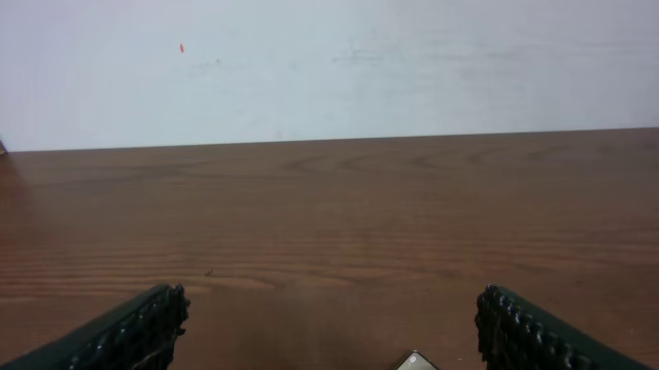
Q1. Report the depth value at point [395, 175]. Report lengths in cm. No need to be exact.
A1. The image puts point [395, 175] at a depth of 50cm.

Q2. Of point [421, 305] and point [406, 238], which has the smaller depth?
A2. When point [421, 305] and point [406, 238] are compared by distance to the camera, the closer is point [421, 305].

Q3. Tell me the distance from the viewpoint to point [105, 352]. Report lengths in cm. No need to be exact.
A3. From where the picture was taken, point [105, 352] is about 7cm away.

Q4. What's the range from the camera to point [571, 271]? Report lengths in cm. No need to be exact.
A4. From the lens, point [571, 271] is about 33cm away.

